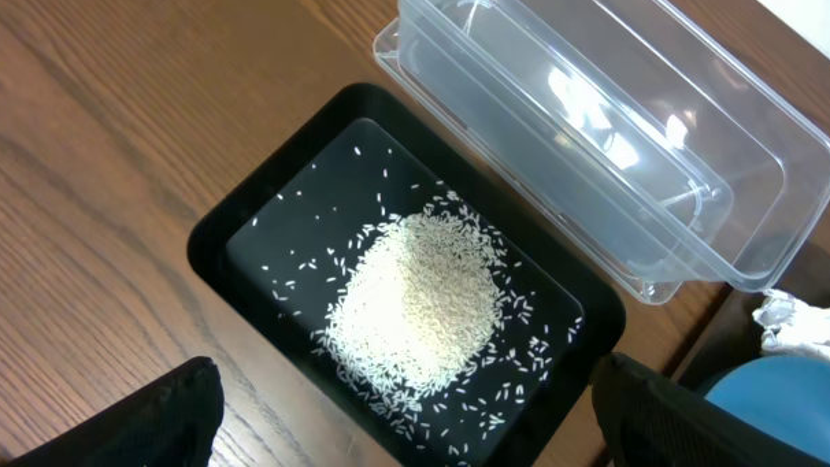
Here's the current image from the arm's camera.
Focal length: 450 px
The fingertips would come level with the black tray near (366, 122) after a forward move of 30cm.
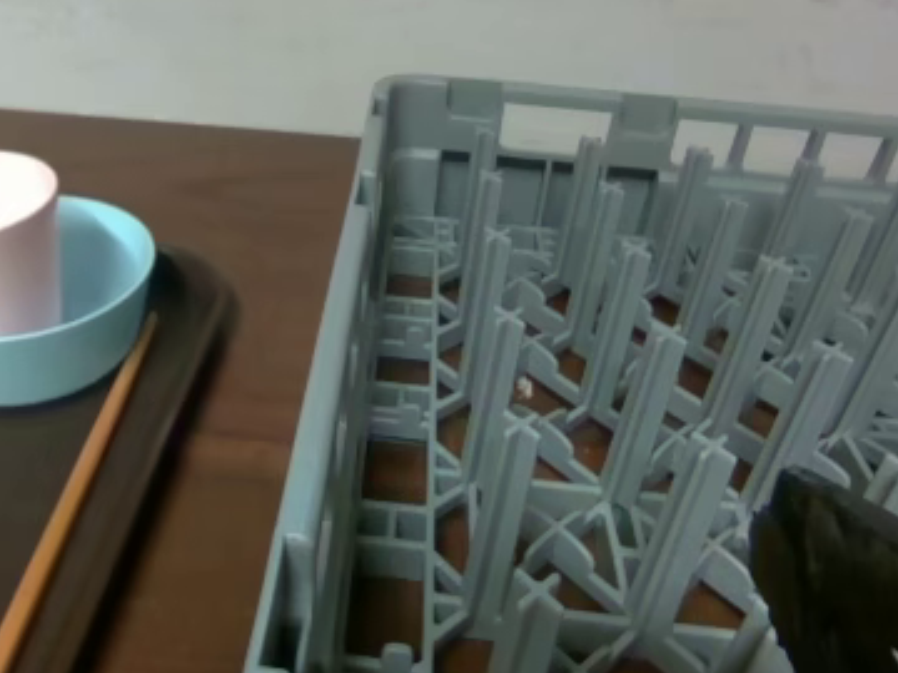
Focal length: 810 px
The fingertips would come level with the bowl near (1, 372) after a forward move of 20cm.
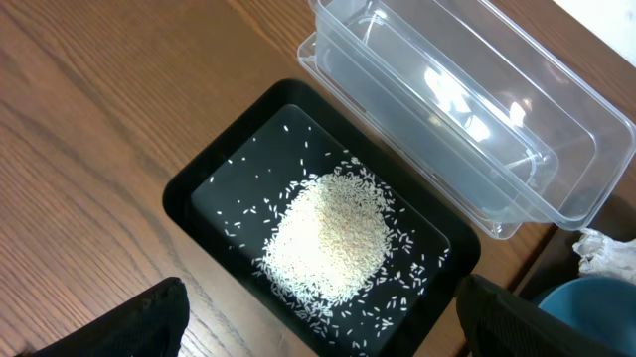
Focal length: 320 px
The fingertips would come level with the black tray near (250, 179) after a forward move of 24cm.
